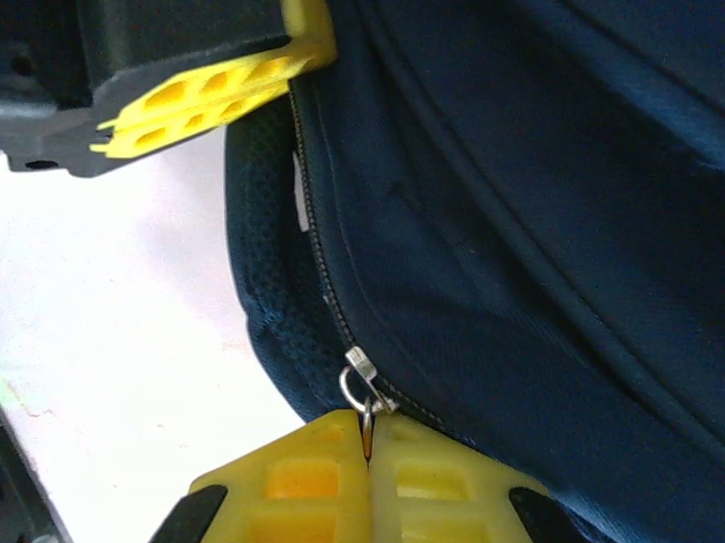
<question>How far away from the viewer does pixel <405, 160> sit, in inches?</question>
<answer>Close to 5 in.</answer>
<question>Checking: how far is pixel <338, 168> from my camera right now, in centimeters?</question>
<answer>It's about 12 cm away.</answer>
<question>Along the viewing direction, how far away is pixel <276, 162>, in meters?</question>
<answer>Looks like 0.13 m.</answer>
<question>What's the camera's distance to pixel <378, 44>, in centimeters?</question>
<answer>Roughly 12 cm.</answer>
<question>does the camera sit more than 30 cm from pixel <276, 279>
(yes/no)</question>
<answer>No</answer>
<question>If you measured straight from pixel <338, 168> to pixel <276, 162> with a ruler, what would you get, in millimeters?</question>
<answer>Around 24 mm.</answer>
